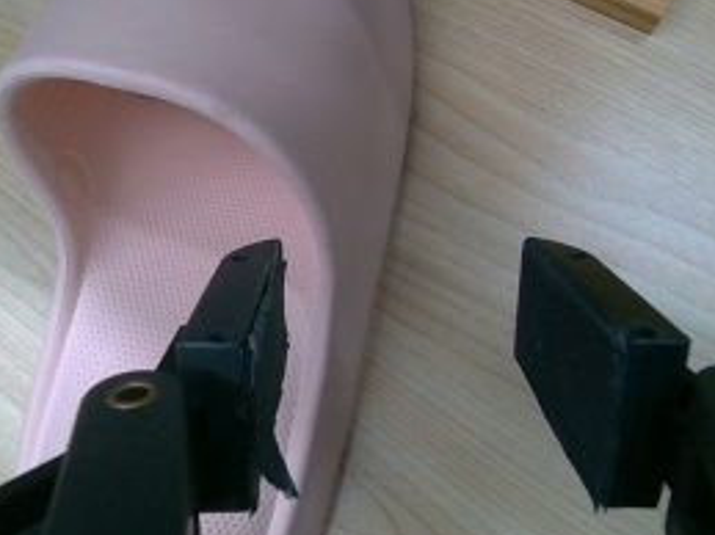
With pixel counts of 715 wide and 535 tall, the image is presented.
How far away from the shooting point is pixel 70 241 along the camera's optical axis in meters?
0.167

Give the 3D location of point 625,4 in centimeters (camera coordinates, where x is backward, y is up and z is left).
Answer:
(-19.8, 8.9, -9.0)

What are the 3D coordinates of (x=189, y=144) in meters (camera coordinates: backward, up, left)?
(-0.183, 0.038, 0.052)

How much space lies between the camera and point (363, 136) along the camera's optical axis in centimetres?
16.1

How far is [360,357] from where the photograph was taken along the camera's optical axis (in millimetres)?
180

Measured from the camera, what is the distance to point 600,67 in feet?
0.669

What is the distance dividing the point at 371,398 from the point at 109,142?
10.9cm

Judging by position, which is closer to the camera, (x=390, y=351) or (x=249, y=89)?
(x=249, y=89)

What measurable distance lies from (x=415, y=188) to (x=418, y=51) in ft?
0.172

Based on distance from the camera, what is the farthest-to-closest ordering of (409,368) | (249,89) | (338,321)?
1. (409,368)
2. (338,321)
3. (249,89)

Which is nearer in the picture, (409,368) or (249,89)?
(249,89)

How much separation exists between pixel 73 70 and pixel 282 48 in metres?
0.047

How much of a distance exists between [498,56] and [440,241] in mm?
70

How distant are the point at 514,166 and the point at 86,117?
0.132 metres

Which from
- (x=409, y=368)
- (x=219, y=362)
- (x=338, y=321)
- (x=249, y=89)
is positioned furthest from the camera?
(x=409, y=368)

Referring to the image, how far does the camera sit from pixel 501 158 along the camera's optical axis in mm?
200

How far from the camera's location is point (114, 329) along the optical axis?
0.170m

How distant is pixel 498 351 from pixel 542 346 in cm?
9.5

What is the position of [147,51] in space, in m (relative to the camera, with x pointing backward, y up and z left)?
(-0.127, 0.047, 0.045)

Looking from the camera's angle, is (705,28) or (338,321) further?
(705,28)

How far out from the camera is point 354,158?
0.514 ft

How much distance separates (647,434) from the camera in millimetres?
76

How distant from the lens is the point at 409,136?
0.674 feet
